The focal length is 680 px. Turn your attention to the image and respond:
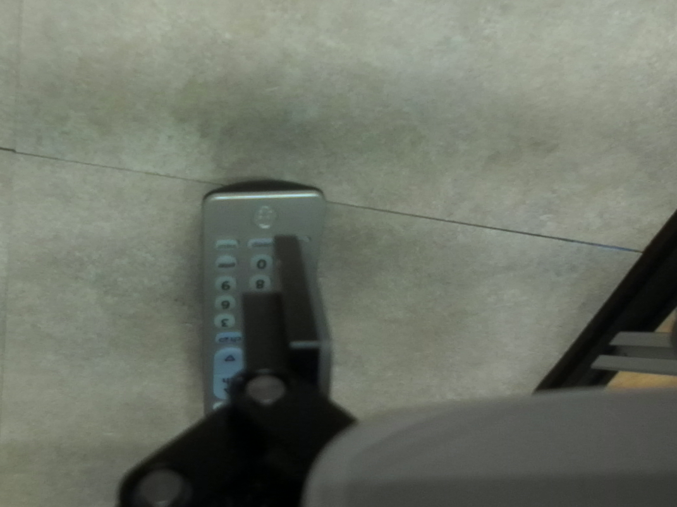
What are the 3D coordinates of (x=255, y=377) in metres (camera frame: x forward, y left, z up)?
(0.108, 0.013, -0.020)

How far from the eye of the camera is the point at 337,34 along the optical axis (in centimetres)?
25.0

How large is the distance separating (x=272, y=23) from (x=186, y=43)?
32 millimetres

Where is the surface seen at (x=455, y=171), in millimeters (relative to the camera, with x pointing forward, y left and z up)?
(303, -50, 36)

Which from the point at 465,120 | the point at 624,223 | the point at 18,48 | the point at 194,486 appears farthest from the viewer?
the point at 624,223

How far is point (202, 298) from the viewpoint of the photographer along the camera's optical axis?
0.293 metres

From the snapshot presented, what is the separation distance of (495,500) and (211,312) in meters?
0.236

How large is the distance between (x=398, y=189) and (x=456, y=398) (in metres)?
0.165

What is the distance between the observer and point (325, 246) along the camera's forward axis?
317 mm

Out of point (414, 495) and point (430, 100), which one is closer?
point (414, 495)

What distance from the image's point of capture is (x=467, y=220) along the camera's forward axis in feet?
1.058

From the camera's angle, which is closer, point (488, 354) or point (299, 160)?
point (299, 160)

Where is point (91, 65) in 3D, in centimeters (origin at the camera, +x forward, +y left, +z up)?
(23.7, 8.9, 6.8)

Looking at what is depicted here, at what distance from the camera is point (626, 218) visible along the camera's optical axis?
0.341 m

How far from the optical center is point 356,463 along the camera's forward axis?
0.077 metres

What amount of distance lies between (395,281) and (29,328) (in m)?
0.180

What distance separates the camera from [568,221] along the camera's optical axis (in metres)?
0.336

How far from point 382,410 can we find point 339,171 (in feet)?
0.578

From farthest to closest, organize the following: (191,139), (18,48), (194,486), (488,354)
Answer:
(488,354), (191,139), (18,48), (194,486)

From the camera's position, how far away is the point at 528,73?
0.912ft

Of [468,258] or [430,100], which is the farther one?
[468,258]

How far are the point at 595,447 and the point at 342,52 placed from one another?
20.2cm

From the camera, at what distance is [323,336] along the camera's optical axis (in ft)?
0.379
